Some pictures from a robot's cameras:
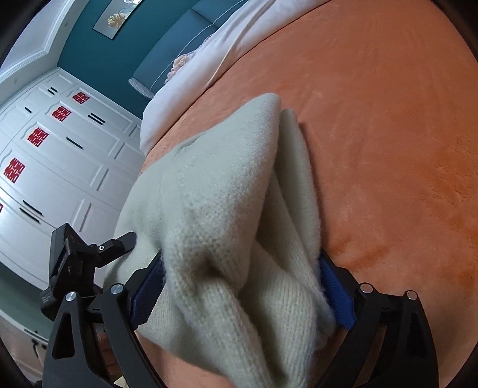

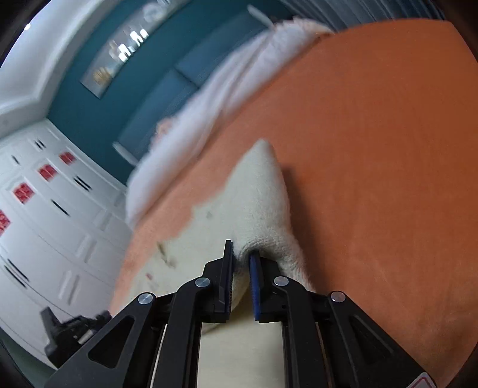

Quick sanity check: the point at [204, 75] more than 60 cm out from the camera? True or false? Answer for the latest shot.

true

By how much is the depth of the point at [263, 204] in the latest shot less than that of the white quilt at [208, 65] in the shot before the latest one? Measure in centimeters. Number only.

56.3

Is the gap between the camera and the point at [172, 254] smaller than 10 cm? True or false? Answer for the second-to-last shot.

true

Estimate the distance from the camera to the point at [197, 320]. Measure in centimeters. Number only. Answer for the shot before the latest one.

6.7

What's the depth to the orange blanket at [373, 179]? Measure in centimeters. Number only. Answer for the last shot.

13.7

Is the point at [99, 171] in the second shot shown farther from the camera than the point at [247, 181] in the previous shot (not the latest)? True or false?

true

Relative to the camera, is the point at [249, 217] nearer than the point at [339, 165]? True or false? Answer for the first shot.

true

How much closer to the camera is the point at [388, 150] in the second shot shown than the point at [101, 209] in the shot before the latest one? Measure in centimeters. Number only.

107.1

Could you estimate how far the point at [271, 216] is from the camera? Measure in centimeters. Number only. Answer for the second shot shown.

13.1

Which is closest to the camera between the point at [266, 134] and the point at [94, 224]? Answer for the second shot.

point at [266, 134]

